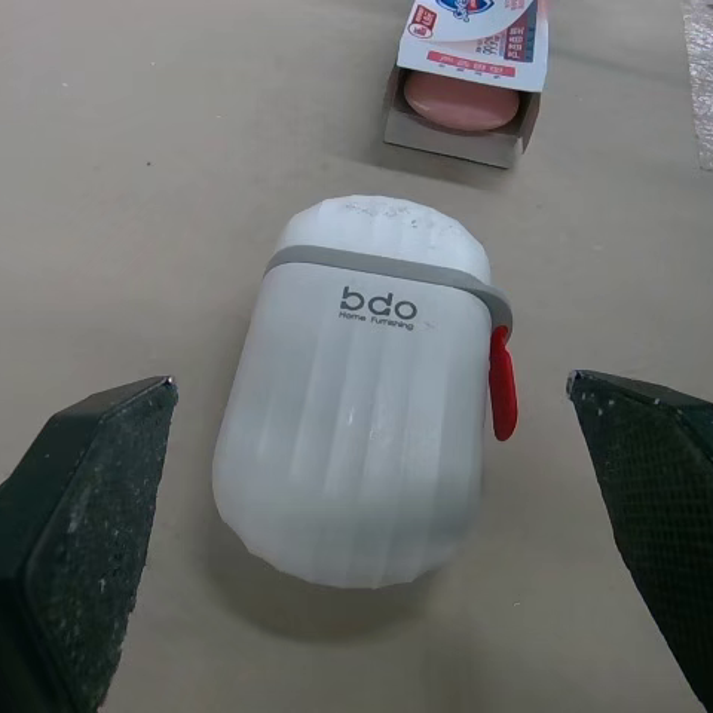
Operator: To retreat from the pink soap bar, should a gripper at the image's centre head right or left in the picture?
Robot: left
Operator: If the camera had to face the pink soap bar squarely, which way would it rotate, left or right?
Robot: right
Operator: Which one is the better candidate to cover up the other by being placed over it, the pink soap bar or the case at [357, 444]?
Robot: the case
